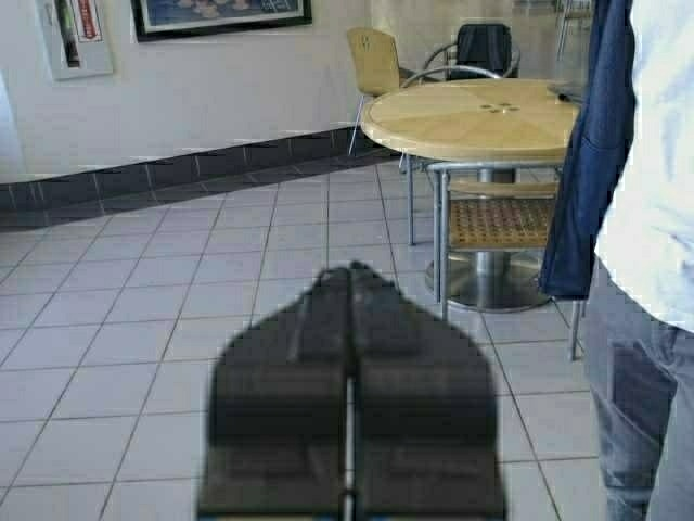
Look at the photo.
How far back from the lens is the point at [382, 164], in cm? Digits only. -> 363.0
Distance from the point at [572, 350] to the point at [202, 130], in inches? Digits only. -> 85.2
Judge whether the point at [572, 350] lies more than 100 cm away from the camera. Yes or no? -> Yes
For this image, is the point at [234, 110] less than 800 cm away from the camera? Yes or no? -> Yes
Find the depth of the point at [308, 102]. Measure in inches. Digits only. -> 141.3
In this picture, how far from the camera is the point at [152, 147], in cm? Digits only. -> 338.1
